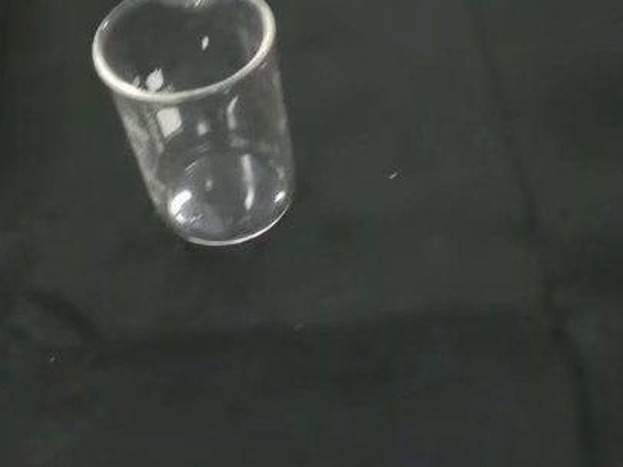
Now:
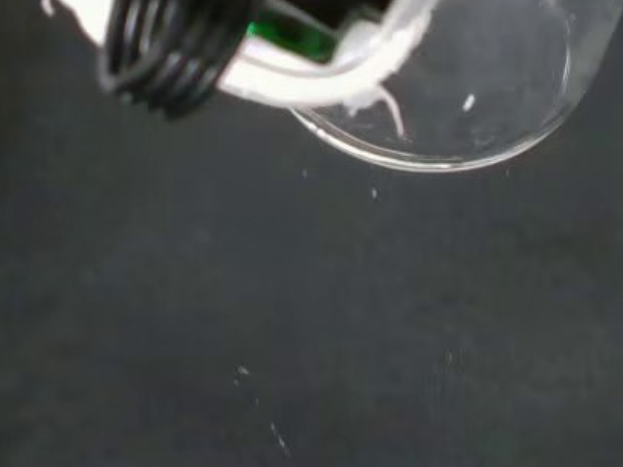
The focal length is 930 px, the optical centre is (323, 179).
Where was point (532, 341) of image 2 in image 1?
[323, 172]
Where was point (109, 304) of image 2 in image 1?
[74, 188]
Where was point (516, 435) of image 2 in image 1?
[311, 226]
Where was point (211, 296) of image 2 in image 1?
[133, 175]
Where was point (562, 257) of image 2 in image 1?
[345, 119]
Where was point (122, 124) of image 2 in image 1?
[69, 76]
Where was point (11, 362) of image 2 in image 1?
[23, 228]
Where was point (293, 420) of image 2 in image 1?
[184, 236]
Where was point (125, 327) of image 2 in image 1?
[85, 200]
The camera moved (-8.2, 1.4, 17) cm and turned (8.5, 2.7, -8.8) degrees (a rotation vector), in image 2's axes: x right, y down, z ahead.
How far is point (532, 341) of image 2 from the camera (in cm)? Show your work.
In image 1: (323, 172)
Lens distortion: small
Corrected for the turn = (323, 172) rotated by (-8.5, -2.7, 8.8) degrees = (269, 307)
Parallax in x = 269 - 532 = -263 px
Pixels from centre = 269 - 323 = -54 px
Depth = (focal length * move right - pixels from centre * move ahead) / parallax = (930 * (-8.2) - (-54) * 17) / (-263) = (-7626 - (-918)) / (-263) = -6708 / (-263) = 25.5 cm
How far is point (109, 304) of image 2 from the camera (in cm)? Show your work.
In image 1: (74, 188)
Lens distortion: small
Corrected for the turn = (74, 188) rotated by (-8.5, -2.7, 8.8) degrees = (15, 285)
Parallax in x = 15 - 109 = -94 px
Pixels from centre = 15 - 323 = -308 px
Depth = (focal length * move right - pixels from centre * move ahead) / parallax = (930 * (-8.2) - (-308) * 17) / (-94) = (-7626 - (-5236)) / (-94) = -2390 / (-94) = 25.4 cm
